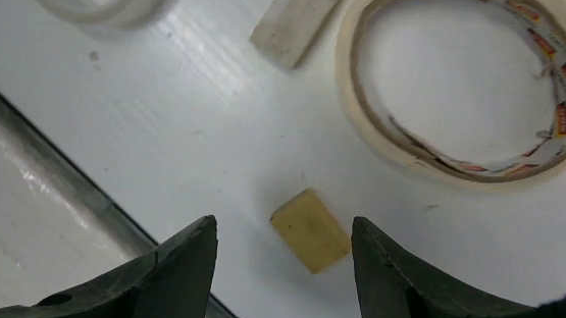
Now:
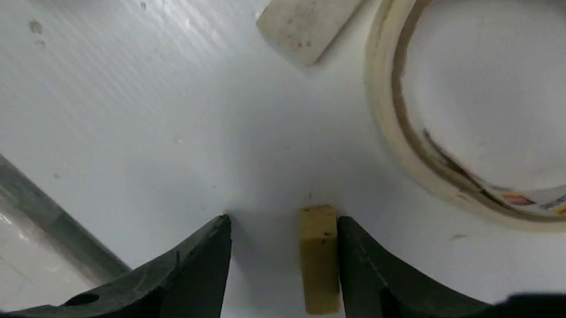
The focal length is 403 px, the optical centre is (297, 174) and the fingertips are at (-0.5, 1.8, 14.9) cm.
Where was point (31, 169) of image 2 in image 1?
[87, 166]
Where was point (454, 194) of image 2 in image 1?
[412, 161]
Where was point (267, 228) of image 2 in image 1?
[269, 206]
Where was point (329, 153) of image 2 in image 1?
[314, 137]
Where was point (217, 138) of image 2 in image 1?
[226, 132]
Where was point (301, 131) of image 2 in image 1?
[290, 121]
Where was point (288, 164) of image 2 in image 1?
[282, 149]
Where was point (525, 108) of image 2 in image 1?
[470, 92]
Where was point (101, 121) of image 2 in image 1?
[140, 124]
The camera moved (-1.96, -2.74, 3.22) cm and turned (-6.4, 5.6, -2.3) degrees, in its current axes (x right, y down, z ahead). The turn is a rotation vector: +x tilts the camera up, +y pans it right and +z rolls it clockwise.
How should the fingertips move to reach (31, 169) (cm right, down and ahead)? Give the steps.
Same point in image 1: (87, 166)
Lens distortion: small
With the camera's turn undone = (87, 166) rotated by (6.4, -5.6, 2.3) degrees = (33, 109)
Disparity in y = 109 - 169 = -60 px
Pixels from centre = 109 - 174 = -65 px
Depth = (focal length * move down - pixels from centre * move ahead) / disparity = (403 * (-2.74) - (-65) * 3.22) / (-60) = (-1104.22 - (-209.3)) / (-60) = -894.92 / (-60) = 14.9 cm
Right of the camera = (x - centre x) * depth / focal length = (31 - 297) * 14.9 / 403 = -9.8 cm
Down from the camera = (y - centre y) * depth / focal length = (169 - 174) * 14.9 / 403 = -0.2 cm
Offset = (right, down, depth) - fingertips = (-9.8, -0.2, 14.9) - (-0.5, 1.8, 14.9) = (-9.3, -2.0, 0.0) cm
If I closed now, would that point be between the fingertips? no
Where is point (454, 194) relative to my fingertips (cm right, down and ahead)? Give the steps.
Same point in image 1: (412, 161)
Lens distortion: small
With the camera's turn undone = (412, 161) rotated by (6.4, -5.6, 2.3) degrees = (373, 120)
Disparity in x = 373 - 454 = -81 px
Pixels from centre = 373 - 297 = 76 px
Depth = (focal length * move right - pixels from centre * move ahead) / disparity = (403 * (-1.96) - 76 * 3.22) / (-81) = (-789.88 - 244.72) / (-81) = -1034.6 / (-81) = 12.8 cm
Right of the camera = (x - centre x) * depth / focal length = (454 - 297) * 12.8 / 403 = 5.0 cm
Down from the camera = (y - centre y) * depth / focal length = (194 - 174) * 12.8 / 403 = 0.6 cm
Offset = (right, down, depth) - fingertips = (5.0, 0.6, 12.8) - (-0.5, 1.8, 14.9) = (5.5, -1.2, -2.1) cm
If I closed now, would that point be between the fingertips? no
